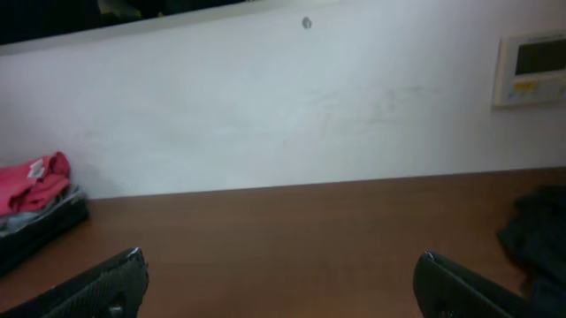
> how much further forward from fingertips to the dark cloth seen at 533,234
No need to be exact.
0.22 m
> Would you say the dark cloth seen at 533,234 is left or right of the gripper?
right
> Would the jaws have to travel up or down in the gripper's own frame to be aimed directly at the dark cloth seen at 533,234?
down
